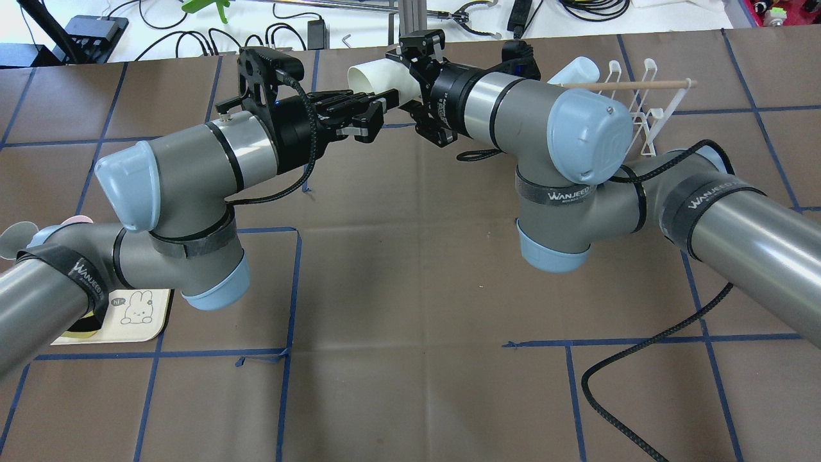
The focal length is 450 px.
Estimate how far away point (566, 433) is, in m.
0.72
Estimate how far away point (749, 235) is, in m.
0.36
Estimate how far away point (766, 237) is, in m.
0.35
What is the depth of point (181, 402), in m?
0.77
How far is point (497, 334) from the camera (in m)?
0.79
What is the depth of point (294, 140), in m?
0.47
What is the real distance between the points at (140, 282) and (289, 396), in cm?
37.9
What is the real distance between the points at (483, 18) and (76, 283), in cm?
113.2
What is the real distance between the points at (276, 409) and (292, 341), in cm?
11.5
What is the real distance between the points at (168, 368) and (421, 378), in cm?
45.1
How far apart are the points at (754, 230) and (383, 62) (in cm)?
43.6
